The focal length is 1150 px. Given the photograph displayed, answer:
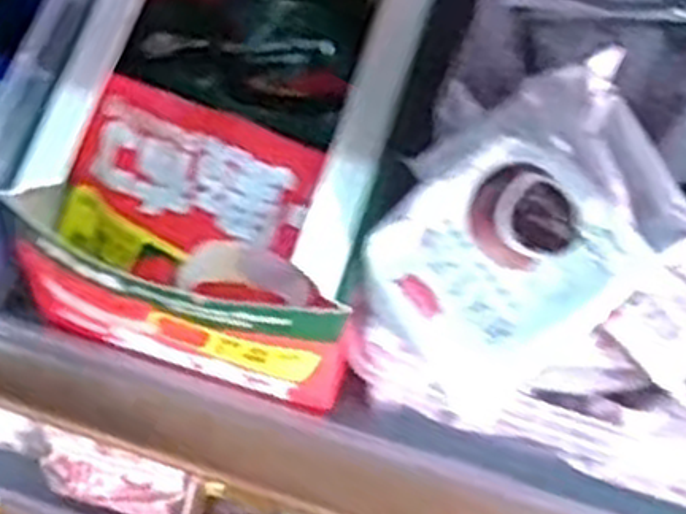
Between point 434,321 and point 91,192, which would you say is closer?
point 434,321

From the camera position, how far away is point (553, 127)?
13.30 inches

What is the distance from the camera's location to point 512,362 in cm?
33.2

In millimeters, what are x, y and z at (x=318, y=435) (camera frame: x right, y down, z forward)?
(-10, 67, 438)

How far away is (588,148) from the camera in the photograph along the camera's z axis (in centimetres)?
33.7

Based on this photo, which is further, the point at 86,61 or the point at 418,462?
the point at 418,462

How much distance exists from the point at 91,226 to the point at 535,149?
0.167 m

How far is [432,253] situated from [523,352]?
0.122 feet

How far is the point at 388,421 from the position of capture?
43.3cm

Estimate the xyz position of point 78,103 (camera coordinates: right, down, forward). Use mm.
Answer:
(-83, -48, 354)

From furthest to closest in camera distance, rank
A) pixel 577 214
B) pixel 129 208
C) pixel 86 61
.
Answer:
1. pixel 129 208
2. pixel 86 61
3. pixel 577 214

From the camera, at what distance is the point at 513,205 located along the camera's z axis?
332mm

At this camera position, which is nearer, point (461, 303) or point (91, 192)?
point (461, 303)

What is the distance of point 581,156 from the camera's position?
335 millimetres

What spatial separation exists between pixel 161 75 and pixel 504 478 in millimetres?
191

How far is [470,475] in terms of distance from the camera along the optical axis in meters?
0.432

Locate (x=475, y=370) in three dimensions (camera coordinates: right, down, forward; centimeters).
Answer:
(3.7, 3.2, 33.4)

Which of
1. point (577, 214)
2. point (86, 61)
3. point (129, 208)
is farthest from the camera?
point (129, 208)

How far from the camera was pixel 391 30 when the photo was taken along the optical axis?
371mm

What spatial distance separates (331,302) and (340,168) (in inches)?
1.67

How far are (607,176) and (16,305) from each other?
0.221m

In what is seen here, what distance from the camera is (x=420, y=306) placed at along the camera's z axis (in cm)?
33.7
